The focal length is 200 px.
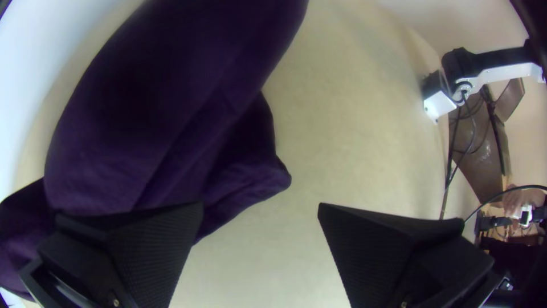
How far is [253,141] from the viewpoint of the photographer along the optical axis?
194 mm

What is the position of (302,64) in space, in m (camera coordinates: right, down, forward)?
(0.058, -0.127, 0.243)

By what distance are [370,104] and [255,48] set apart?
0.18 m

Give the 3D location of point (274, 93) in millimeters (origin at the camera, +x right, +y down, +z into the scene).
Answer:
(18, -77, 229)

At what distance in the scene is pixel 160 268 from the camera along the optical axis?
0.06 meters

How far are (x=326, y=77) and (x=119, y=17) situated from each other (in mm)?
396

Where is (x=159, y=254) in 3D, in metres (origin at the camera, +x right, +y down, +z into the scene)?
(-0.039, 0.038, 0.064)

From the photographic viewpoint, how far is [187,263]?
180 millimetres

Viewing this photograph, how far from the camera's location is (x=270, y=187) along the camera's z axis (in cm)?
18.8

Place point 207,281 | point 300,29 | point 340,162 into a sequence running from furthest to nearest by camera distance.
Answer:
point 300,29 → point 340,162 → point 207,281

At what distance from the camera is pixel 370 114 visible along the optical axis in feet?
0.80

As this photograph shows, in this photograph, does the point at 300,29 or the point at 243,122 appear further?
the point at 300,29

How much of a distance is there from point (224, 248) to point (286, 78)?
0.21 meters

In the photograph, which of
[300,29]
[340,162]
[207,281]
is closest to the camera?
[207,281]

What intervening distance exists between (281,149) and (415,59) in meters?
0.40

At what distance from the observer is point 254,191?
7.38 inches

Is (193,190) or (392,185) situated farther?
(392,185)

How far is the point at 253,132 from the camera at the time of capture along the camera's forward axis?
0.650 ft

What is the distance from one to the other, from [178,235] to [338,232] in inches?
2.98

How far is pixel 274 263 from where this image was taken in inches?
7.54

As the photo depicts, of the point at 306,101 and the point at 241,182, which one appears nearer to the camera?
the point at 241,182

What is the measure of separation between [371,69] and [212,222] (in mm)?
320

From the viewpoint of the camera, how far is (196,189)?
18.3 cm
